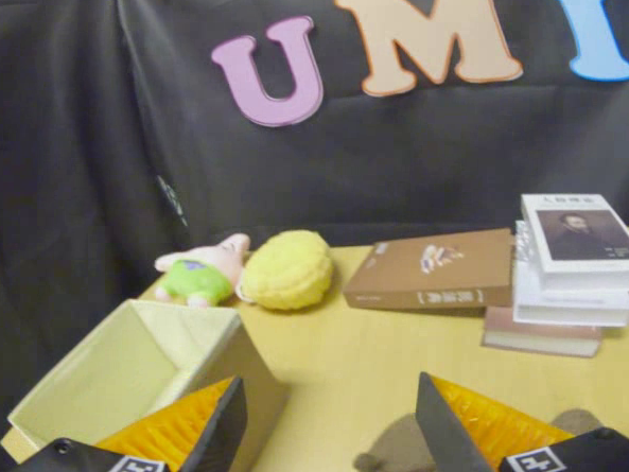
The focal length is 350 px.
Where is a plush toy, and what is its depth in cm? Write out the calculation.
Location: (285, 278)
Opposite edges: (244, 269), (333, 269)
Apparent span = 333 - 244 = 89 px
Actual span ≈ 15.4 cm
Depth = focal length × actual span / apparent span = 350 × 15.4 / 89 = 60.6 cm
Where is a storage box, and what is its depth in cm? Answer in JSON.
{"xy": [162, 349], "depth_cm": 44.0}
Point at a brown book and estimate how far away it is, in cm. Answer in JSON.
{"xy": [446, 269], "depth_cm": 50.9}
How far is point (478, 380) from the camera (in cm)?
36.9
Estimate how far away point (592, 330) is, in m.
0.340
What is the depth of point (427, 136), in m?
0.743
